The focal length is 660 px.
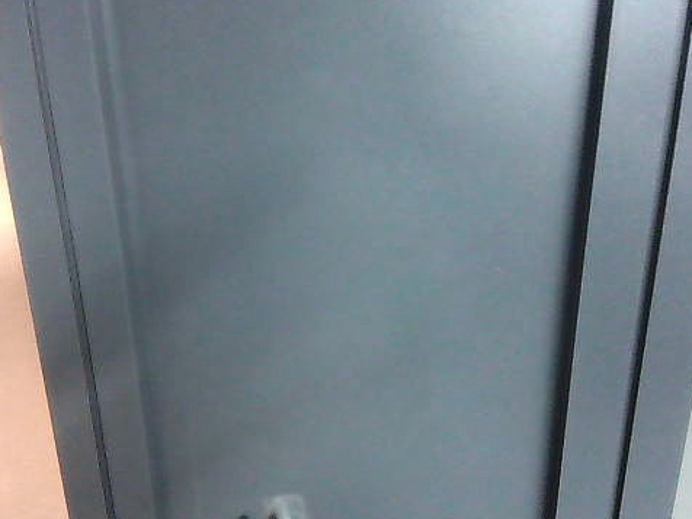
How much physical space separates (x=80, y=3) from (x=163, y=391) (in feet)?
0.60

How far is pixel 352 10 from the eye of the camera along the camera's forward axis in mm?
265

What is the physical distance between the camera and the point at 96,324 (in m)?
0.32

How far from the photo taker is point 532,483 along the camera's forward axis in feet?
1.11

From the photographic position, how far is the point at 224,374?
12.94 inches

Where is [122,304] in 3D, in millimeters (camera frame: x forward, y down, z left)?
(317, 22, 108)

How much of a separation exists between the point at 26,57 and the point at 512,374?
259 millimetres

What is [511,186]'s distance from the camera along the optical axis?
28.3 centimetres

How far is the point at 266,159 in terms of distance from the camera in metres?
0.29

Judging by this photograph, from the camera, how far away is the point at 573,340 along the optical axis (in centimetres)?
30.6

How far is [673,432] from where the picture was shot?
314 mm

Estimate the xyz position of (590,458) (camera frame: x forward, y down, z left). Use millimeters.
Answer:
(325, 97, -119)

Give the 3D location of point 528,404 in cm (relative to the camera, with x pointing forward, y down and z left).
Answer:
(32.2, 7.0, -8.8)

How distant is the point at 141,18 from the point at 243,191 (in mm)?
82

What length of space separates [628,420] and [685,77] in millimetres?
156

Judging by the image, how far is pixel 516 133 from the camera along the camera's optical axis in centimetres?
27.5

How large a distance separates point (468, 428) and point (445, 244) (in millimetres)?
98

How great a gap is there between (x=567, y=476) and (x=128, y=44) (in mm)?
287
